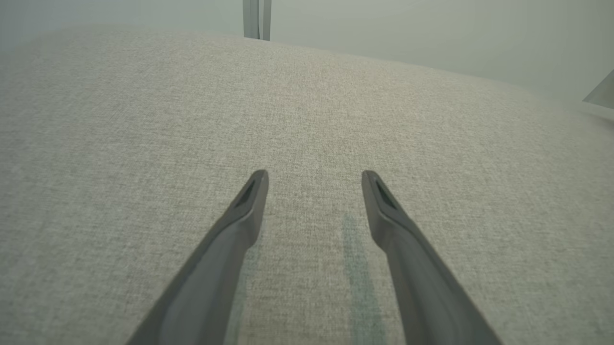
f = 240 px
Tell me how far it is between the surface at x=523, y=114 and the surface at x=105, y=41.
44 centimeters
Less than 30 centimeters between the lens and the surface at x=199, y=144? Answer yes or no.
yes
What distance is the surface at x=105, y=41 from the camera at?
22 centimeters
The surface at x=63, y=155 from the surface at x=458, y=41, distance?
71 centimeters
